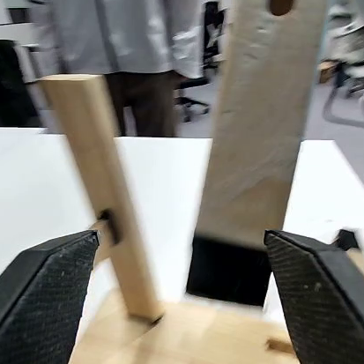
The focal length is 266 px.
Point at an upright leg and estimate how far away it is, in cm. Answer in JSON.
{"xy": [103, 202], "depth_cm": 19.1}
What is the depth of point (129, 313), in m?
0.266
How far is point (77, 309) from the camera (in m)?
0.083
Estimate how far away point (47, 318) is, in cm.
6.5
